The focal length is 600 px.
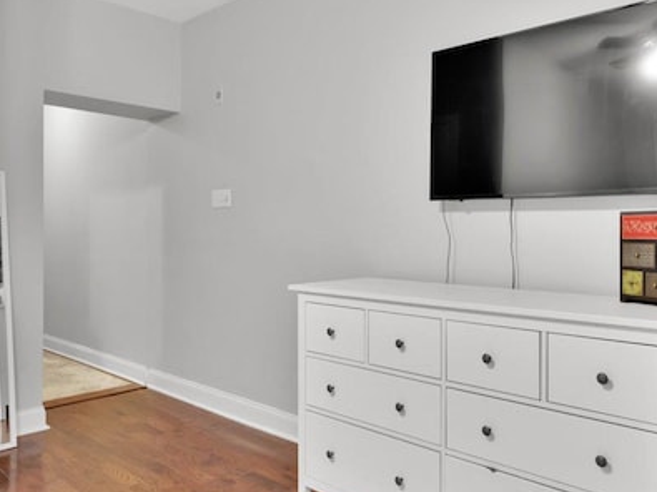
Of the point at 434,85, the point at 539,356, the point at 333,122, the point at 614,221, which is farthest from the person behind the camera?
the point at 333,122

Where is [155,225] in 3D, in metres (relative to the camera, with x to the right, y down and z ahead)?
(-1.22, -0.15, 4.38)

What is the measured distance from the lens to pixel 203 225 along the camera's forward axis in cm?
394

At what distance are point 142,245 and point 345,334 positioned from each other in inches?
104

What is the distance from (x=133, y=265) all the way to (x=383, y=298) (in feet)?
9.72

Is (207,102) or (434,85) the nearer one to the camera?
(434,85)

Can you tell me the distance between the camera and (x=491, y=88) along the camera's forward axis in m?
2.34

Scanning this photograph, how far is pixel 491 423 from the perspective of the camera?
1.86 m

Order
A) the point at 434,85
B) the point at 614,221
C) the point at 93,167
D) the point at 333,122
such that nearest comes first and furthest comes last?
1. the point at 614,221
2. the point at 434,85
3. the point at 333,122
4. the point at 93,167

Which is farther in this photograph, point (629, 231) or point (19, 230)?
point (19, 230)

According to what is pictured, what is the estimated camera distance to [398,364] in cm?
212

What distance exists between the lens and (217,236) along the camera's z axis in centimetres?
384

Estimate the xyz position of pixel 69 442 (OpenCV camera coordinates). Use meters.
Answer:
(-1.38, 1.05, 3.37)

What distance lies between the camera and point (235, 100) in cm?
368

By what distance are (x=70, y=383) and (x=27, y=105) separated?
6.67 feet

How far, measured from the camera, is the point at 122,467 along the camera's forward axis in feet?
9.84

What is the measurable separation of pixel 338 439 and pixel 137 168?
295 centimetres

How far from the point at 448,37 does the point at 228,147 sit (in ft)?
5.48

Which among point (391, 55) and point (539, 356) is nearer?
point (539, 356)

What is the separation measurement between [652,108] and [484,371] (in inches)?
40.0

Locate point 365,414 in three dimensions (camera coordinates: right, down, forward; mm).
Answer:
(139, 622, 2251)

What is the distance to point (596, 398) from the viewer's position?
1.62 metres

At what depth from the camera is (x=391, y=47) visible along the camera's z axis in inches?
109
